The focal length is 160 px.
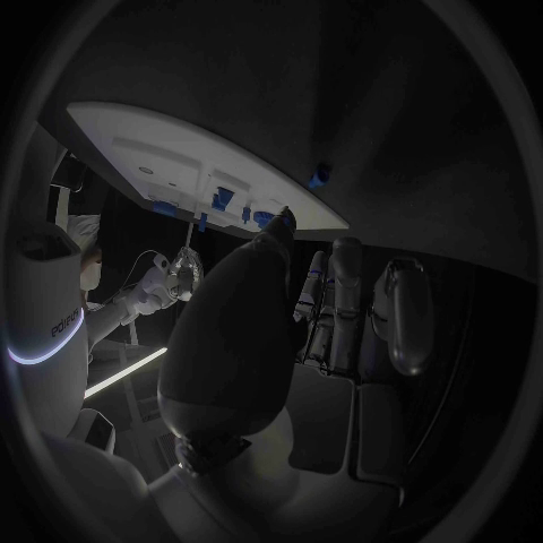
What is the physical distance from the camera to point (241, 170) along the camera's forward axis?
157 millimetres

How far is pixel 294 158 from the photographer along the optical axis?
0.425 ft

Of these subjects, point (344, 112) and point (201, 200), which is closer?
point (344, 112)

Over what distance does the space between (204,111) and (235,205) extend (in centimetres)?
20.0

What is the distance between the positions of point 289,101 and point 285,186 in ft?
0.323

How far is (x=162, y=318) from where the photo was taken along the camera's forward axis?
4.024ft

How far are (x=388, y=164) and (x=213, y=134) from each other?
15.2 cm

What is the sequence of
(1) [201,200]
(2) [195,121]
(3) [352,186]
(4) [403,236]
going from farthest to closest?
(1) [201,200] > (4) [403,236] > (3) [352,186] > (2) [195,121]

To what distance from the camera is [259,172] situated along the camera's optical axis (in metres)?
0.154

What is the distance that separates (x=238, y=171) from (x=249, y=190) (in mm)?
32

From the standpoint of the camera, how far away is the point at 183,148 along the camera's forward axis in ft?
0.410

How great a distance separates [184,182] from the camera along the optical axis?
7.45 inches

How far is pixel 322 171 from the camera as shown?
0.127 m

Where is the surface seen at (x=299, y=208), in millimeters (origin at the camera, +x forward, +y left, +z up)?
(227, -39, 79)

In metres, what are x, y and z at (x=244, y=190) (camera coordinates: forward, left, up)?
(0.190, 0.039, 0.087)

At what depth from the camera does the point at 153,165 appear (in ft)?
0.463

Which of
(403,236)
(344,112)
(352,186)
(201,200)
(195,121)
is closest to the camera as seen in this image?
(344,112)

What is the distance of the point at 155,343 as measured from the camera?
1.165m

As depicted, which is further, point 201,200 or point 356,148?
point 201,200

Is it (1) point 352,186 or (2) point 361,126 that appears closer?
(2) point 361,126

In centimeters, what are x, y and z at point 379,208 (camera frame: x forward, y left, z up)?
(15.7, -13.1, 6.3)

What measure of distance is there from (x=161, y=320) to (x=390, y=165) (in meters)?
1.697

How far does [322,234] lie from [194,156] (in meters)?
0.300
